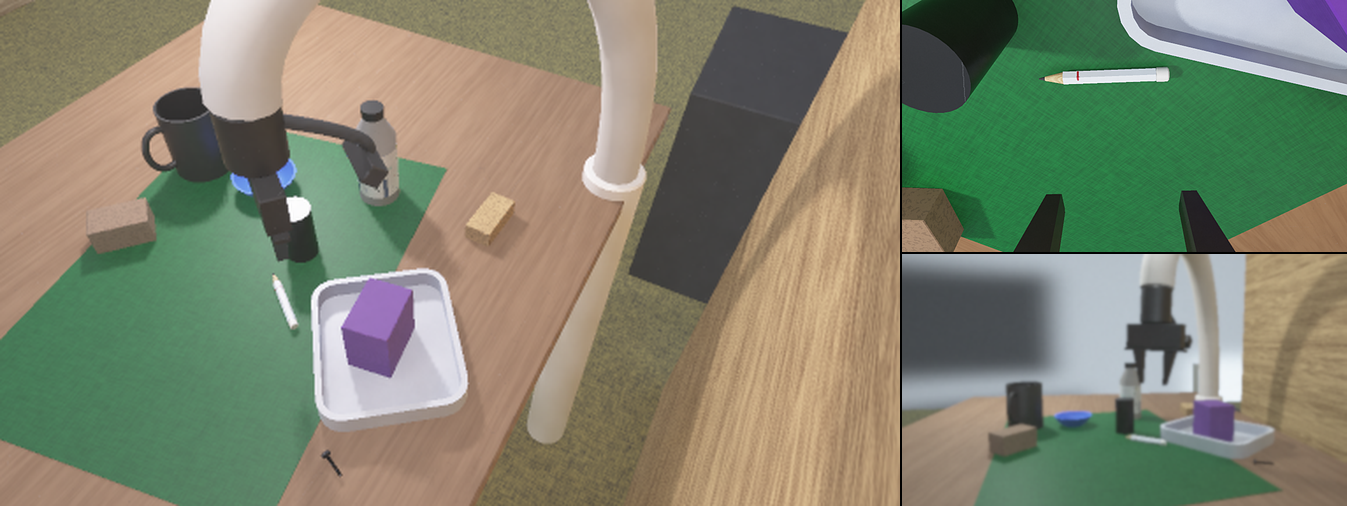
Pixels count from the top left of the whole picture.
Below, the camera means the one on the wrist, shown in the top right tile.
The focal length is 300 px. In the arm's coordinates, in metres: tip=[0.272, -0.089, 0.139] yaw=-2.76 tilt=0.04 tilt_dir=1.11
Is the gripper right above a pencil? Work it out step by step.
Pencil: pixel (1109, 76)
Where the gripper would land: (1123, 60)
Error right in the picture ≈ -0.009 m
Error up in the picture ≈ -0.007 m
Picture right, in the arm's axes = (cos(yaw), sin(yaw)) = (cos(-2.76), sin(-2.76)) = (-0.928, -0.372)
Picture up, in the arm's axes = (-sin(yaw), cos(yaw)) = (0.372, -0.928)
Move = error right × picture right + error up × picture up = -0.009 × (-0.928, -0.372) + (-0.007) × (0.372, -0.928) = (0.006, 0.010) m
Target = tip + move = (0.272, -0.089) + (0.006, 0.010) = (0.278, -0.079) m
Length of the move = √(0.006² + 0.010²) = 0.012 m
Lined up (within 0.02 m)? 0.012 < 0.02, so yes
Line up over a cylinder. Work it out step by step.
Cylinder: pixel (951, 49)
Where the gripper would land: (1123, 60)
Error right in the picture ≈ -0.069 m
Error up in the picture ≈ 0.045 m
Picture right, in the arm's axes = (cos(yaw), sin(yaw)) = (cos(-2.76), sin(-2.76)) = (-0.928, -0.372)
Picture up, in the arm's axes = (-sin(yaw), cos(yaw)) = (0.372, -0.928)
Move = error right × picture right + error up × picture up = -0.069 × (-0.928, -0.372) + 0.045 × (0.372, -0.928) = (0.081, -0.016) m
Target = tip + move = (0.272, -0.089) + (0.081, -0.016) = (0.353, -0.105) m
Length of the move = √(0.081² + (-0.016)²) = 0.083 m
Lined up to begin with (within 0.02 m)? 0.083 ≥ 0.02, so no
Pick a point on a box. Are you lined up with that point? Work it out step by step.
Box: pixel (929, 221)
Where the gripper would land: (1123, 60)
Error right in the picture ≈ -0.184 m
Error up in the picture ≈ -0.146 m
Picture right, in the arm's axes = (cos(yaw), sin(yaw)) = (cos(-2.76), sin(-2.76)) = (-0.928, -0.372)
Picture up, in the arm's axes = (-sin(yaw), cos(yaw)) = (0.372, -0.928)
Move = error right × picture right + error up × picture up = -0.184 × (-0.928, -0.372) + (-0.146) × (0.372, -0.928) = (0.116, 0.204) m
Target = tip + move = (0.272, -0.089) + (0.116, 0.204) = (0.388, 0.115) m
Length of the move = √(0.116² + 0.204²) = 0.235 m
Lined up (within 0.02 m)? 0.235 ≥ 0.02, so no
